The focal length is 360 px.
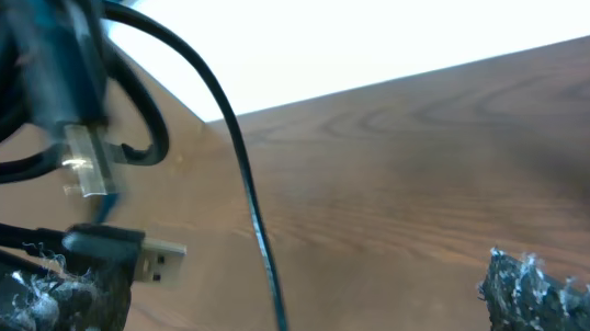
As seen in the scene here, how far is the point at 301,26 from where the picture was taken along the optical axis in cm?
66.7

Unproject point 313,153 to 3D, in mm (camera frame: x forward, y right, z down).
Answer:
(699, 36, -22)

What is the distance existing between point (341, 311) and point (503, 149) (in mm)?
304

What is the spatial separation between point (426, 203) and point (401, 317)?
6.15 inches

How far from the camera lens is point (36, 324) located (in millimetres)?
65

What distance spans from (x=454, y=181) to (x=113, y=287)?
474mm

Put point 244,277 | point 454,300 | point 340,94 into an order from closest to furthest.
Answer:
point 454,300, point 244,277, point 340,94

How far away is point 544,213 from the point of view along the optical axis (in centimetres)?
39.1

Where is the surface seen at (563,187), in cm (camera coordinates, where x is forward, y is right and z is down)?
(39.5, 30.3, 2.5)

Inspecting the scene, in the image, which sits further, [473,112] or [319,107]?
[319,107]

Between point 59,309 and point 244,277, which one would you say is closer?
point 59,309

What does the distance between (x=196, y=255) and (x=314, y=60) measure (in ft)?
1.52

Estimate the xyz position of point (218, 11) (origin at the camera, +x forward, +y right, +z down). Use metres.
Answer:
(0.708, -0.150, -0.305)

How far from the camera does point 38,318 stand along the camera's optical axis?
66mm

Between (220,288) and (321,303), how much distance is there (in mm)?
218

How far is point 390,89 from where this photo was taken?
2.218 feet

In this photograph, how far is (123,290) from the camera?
3.62 inches

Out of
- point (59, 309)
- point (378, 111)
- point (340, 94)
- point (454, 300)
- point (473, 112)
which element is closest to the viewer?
point (59, 309)

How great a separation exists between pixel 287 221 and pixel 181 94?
1.855 feet

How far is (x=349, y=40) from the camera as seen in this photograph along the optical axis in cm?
65.1

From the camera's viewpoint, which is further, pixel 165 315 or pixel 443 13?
pixel 165 315

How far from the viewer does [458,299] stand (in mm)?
390

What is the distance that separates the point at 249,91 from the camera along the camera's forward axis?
888 millimetres
